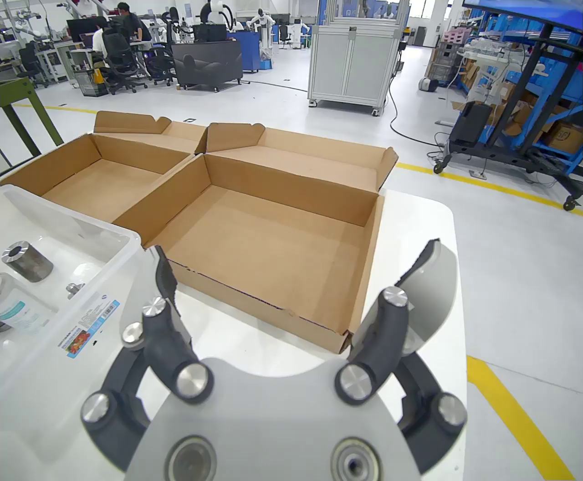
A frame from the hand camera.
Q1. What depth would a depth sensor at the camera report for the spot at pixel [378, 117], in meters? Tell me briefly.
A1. Somewhere near 2.54 meters.

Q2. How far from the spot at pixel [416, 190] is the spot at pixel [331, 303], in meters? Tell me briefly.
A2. 1.59 meters or so.

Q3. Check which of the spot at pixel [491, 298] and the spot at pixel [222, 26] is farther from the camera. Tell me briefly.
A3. The farther one is the spot at pixel [222, 26].

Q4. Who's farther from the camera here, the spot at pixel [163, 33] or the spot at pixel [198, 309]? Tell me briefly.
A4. The spot at pixel [163, 33] is further away.

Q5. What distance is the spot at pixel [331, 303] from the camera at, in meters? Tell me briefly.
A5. About 0.27 meters.

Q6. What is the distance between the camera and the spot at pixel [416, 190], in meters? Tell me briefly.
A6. Looks like 1.52 meters.

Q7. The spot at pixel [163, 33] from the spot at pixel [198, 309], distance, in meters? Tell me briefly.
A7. I'd say 5.48 meters.

